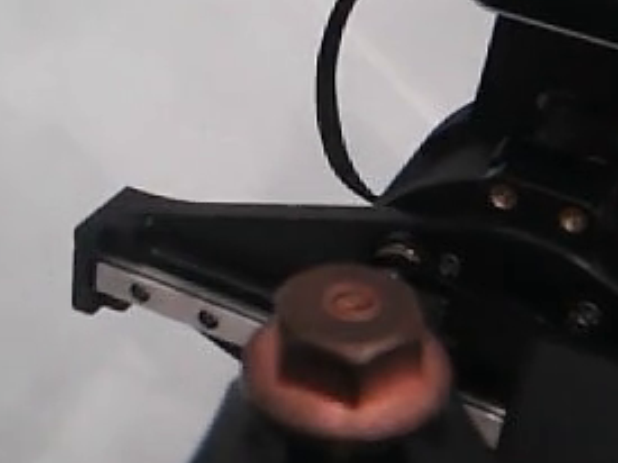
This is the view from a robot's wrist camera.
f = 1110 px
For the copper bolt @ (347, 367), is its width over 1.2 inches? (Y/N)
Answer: N
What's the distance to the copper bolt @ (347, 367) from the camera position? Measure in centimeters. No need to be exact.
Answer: 10
